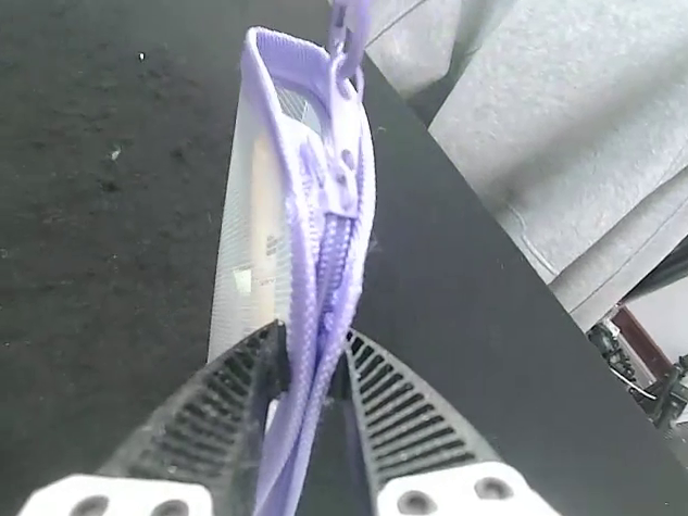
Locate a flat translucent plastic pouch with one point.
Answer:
(240, 226)

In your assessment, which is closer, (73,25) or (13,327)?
(13,327)

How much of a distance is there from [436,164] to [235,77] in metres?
0.21

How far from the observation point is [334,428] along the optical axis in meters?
0.32

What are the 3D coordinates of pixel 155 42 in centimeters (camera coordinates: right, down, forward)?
(-15.2, -17.4, 39.6)

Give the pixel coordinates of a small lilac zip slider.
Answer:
[341,177]

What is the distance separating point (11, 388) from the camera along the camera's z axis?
24.8 centimetres

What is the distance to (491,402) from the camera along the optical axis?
38.3cm

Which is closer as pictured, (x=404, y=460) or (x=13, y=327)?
(x=404, y=460)

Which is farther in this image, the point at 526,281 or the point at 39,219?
the point at 526,281

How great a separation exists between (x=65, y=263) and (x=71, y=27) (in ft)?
0.65

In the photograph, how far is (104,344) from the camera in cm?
27.7

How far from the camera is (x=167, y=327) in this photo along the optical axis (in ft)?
0.97

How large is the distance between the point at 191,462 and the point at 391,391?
0.141 feet

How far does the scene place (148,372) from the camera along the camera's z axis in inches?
11.07

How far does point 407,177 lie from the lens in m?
0.46

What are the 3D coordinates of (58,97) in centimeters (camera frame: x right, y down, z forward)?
(-19.6, -11.0, 33.5)

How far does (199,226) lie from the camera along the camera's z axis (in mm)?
337

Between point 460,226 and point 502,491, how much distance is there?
39.7 cm
